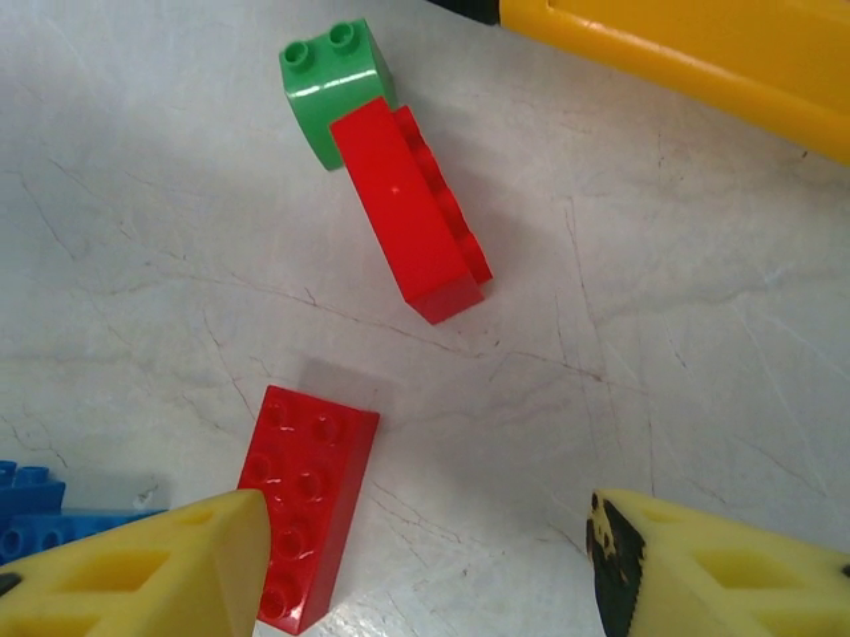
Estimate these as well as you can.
[INFO] camera range to the red lego seen at (434, 258): 141mm
[INFO] pre-approach TCP alignment for the red lego seen at (434, 258): 3mm right, then 25mm up
[INFO] the green lego seen at (335, 72) in-plane fingertip correction: 29mm left, then 70mm up
[INFO] the green lego seen at (335, 72) forward separation from the gripper tips along the tool axis: 116mm
